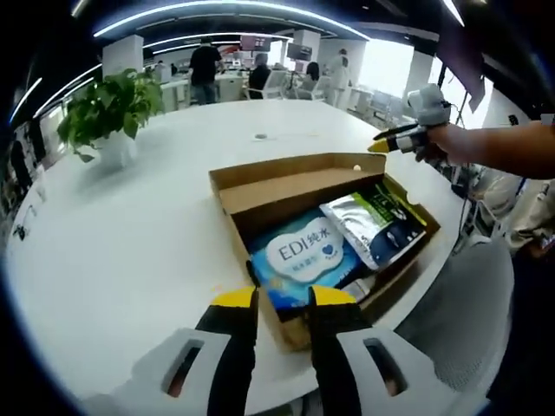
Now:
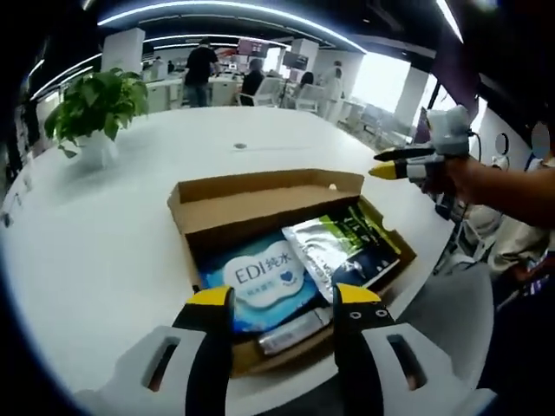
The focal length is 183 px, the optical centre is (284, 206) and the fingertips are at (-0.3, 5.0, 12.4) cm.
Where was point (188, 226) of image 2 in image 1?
[233, 207]
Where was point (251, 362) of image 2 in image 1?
[301, 338]
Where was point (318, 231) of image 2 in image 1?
[352, 207]
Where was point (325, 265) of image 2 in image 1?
[362, 237]
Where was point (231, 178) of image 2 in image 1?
[262, 163]
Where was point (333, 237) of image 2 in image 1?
[365, 211]
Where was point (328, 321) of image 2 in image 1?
[368, 291]
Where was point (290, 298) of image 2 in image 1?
[333, 271]
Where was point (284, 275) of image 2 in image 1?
[325, 248]
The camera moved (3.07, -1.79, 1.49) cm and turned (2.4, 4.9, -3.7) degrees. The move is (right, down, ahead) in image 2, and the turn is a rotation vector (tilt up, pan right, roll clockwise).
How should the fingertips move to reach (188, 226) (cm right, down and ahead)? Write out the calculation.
Same point in image 1: (233, 207)
Lens distortion: too large to triangulate
Estimated depth ~ 19.4 cm
Right of the camera ~ -11.3 cm
Down from the camera ~ 2.3 cm
From the fingertips = (right, down, depth) - fingertips = (-11.3, 2.3, 19.4) - (-0.3, 5.0, 12.4) = (-11.0, -2.7, 7.0) cm
If I closed now, would that point be between the fingertips? no
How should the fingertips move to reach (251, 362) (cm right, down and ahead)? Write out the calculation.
Same point in image 1: (301, 338)
Lens distortion: too large to triangulate
Estimated depth ~ 14.5 cm
Right of the camera ~ -3.6 cm
Down from the camera ~ 17.3 cm
From the fingertips = (right, down, depth) - fingertips = (-3.6, 17.3, 14.5) - (-0.3, 5.0, 12.4) = (-3.3, 12.3, 2.1) cm
If I closed now, would that point be between the fingertips? no
